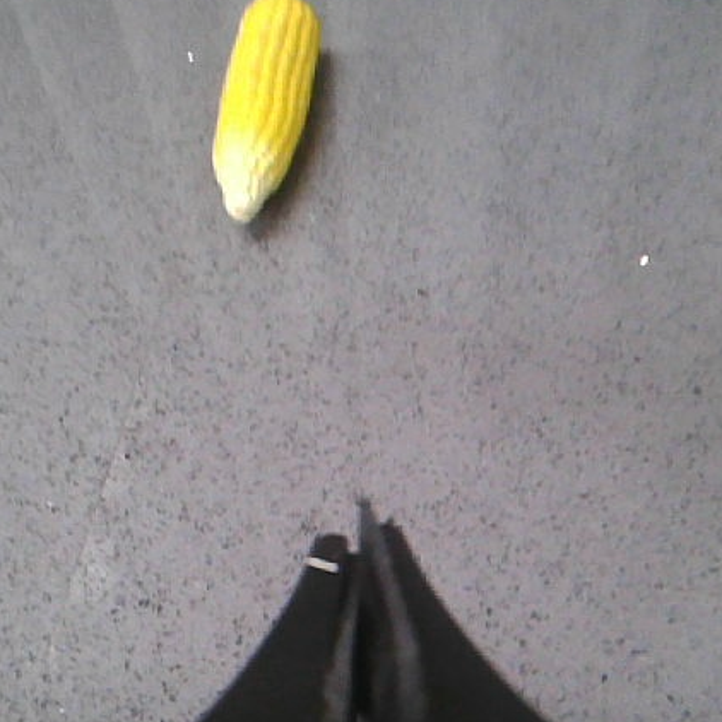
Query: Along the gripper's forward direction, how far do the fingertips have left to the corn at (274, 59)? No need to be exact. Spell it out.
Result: three hundred ninety-one millimetres
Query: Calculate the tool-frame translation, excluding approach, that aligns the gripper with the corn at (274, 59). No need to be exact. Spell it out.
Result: left forty-five millimetres and up sixty-five millimetres
